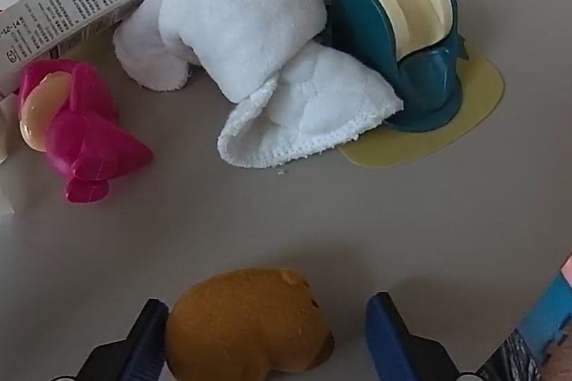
Can I get the width of the brown plush toy? A rough figure will do.
0.04 metres
How far is the teal holder at (423, 78) located from the brown plush toy at (242, 325)? A rough figure will do.
0.11 metres
